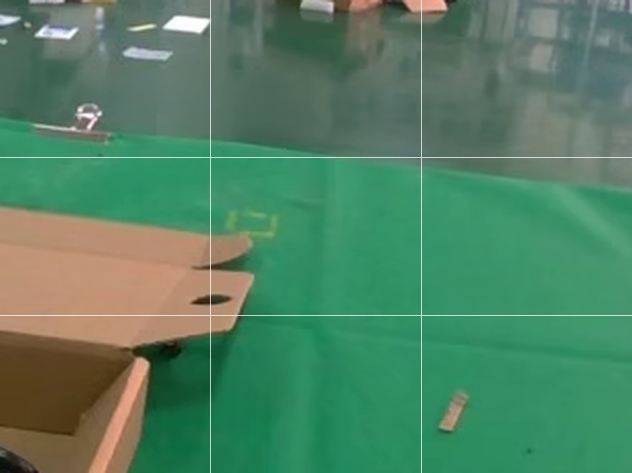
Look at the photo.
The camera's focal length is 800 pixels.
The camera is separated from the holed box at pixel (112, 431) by 34.0 cm.
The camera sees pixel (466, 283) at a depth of 57.9 cm.
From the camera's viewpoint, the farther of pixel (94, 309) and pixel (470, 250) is pixel (470, 250).
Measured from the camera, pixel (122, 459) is 36.8 cm away.
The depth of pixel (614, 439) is 45.3 cm.
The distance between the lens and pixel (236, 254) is 56.4 cm.
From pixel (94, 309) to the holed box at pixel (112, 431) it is 11.4 cm.
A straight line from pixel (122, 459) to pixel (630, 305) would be 37.6 cm long.
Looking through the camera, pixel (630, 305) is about 57.3 cm away.
